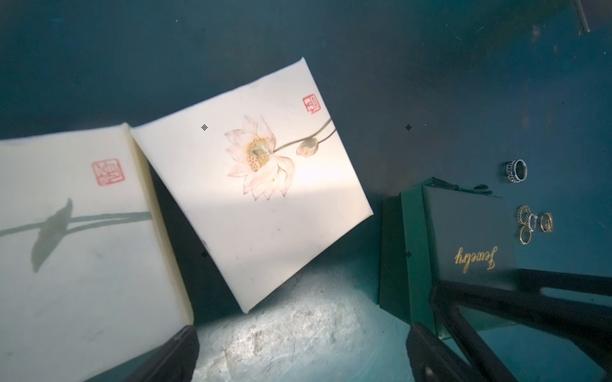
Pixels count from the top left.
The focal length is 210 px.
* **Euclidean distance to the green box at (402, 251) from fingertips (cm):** 8.8
